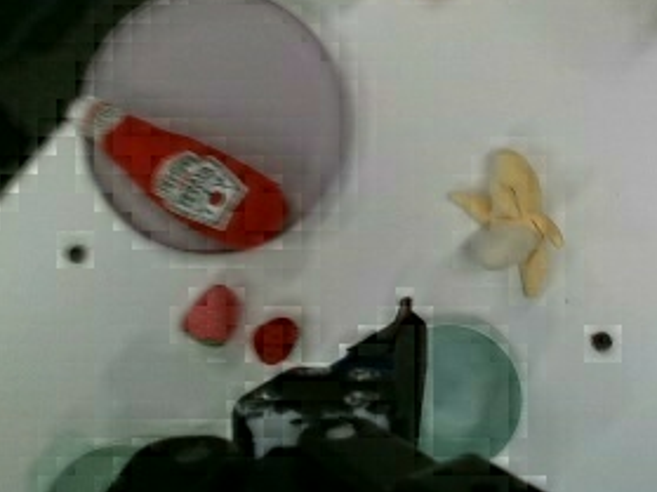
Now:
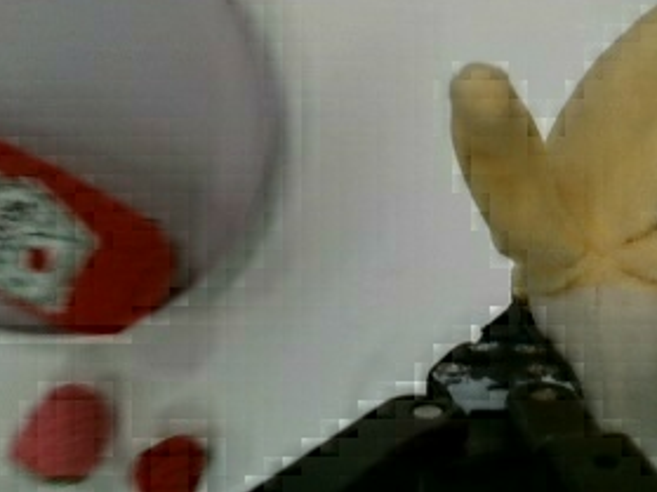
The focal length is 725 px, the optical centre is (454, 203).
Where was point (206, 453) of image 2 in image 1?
[299, 328]
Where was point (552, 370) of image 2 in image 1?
on the gripper
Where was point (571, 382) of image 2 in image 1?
on the gripper
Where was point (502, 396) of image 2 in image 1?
on the gripper
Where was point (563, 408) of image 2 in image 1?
on the gripper
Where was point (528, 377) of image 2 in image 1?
on the gripper
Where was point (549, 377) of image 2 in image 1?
on the gripper
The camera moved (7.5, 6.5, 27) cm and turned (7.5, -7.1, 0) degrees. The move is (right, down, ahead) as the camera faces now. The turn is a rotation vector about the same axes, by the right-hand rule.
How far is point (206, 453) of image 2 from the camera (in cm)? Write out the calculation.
Match in image 1: (299, 328)
Lens distortion: small
With the camera's turn undone = (299, 328) rotated by (-7.5, 7.1, 0) degrees = (388, 425)
Shift in x = 388 - 206 = 182 px
Pixels from centre = 388 - 454 = -66 px
Depth = (focal length · move right - pixels from centre · move ahead) / shift = (725 · 7.5 - (-66) · 27) / 182 = (5437.5 - (-1782)) / 182 = 7219.5 / 182 = 39.7 cm
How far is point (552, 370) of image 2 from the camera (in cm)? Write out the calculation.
Match in image 1: it moves with the camera, so can't triangulate
Depth by eye ≈ 12.5 cm
